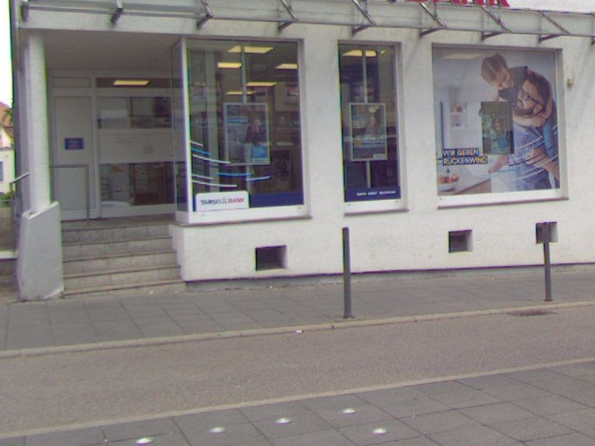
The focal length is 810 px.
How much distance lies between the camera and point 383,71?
14901mm

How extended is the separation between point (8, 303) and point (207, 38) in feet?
14.8

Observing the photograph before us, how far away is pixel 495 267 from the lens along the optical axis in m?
13.3

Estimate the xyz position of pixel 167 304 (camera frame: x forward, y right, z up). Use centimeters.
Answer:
(1046, -147, -91)

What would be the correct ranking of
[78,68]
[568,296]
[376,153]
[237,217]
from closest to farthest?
[568,296], [237,217], [376,153], [78,68]

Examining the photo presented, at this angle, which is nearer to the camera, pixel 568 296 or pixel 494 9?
pixel 568 296

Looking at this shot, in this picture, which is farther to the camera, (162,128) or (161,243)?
(162,128)

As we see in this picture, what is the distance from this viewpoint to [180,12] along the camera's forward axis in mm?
11623

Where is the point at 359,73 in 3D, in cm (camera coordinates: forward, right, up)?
(1279, 96, 225)

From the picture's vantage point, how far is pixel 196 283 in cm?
1201

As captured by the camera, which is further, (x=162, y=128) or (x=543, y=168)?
(x=162, y=128)

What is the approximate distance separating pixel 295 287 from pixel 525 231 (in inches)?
170

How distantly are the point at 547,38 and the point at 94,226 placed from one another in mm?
7732

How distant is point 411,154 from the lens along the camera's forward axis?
12785mm

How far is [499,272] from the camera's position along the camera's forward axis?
1290 cm

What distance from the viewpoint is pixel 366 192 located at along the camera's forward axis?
12757mm

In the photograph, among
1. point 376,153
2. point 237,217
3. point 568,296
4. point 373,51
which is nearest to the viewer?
point 568,296

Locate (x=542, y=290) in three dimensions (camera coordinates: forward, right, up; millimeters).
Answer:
(10488, 3215, -891)

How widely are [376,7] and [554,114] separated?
12.3ft

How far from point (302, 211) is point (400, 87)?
239 cm

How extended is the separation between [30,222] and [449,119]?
6165 millimetres

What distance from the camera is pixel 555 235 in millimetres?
13637

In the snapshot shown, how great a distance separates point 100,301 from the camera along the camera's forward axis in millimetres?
10682
